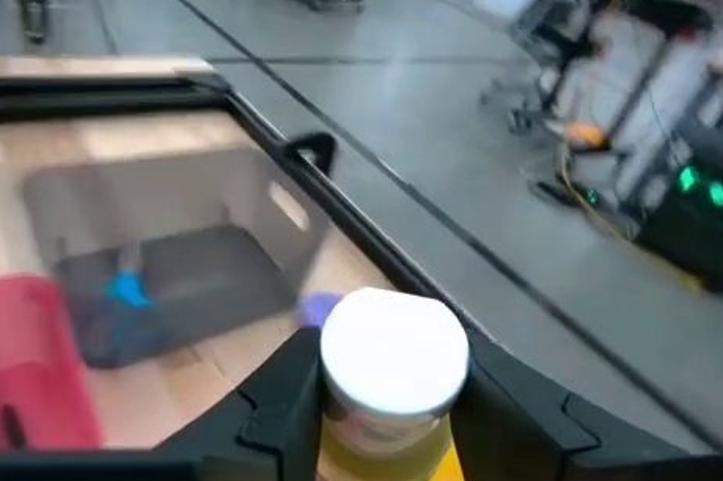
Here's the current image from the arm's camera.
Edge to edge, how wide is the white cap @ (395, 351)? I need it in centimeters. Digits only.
2.6
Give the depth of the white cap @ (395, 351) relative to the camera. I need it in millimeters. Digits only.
91
